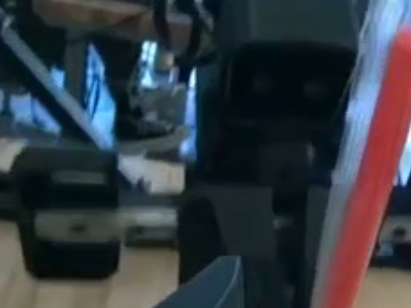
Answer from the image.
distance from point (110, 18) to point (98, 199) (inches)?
The Euclidean distance from point (110, 18) to point (98, 199) measures 55.6in.
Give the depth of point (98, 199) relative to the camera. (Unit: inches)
The camera is separated from point (98, 199) by 8.6in.
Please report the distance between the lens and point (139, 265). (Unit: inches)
Point (139, 265) is at a depth of 23.5in.
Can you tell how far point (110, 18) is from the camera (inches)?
Along the camera's viewing axis, point (110, 18) is 61.8in out.
